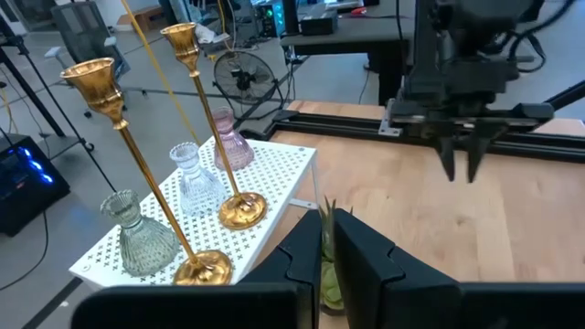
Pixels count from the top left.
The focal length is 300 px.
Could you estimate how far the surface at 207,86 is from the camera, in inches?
134.5 in
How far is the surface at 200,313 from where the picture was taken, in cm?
3.6 cm
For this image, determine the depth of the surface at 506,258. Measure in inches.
17.7 in
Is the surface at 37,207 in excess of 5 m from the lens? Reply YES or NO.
NO
